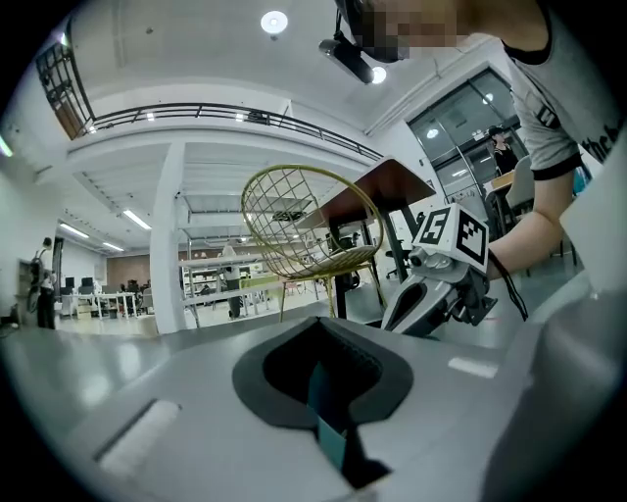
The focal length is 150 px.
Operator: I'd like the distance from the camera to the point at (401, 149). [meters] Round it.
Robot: Looks like 3.67 meters.
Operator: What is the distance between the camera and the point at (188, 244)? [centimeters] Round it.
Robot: Somewhere near 169 centimeters.
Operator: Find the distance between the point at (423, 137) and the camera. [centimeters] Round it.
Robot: Its depth is about 329 centimeters.
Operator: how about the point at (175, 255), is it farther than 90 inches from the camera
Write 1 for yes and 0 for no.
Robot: 0
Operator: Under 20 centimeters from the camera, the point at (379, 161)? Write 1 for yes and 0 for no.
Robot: 0
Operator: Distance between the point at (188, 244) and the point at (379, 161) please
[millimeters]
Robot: Estimated: 2340 millimeters.
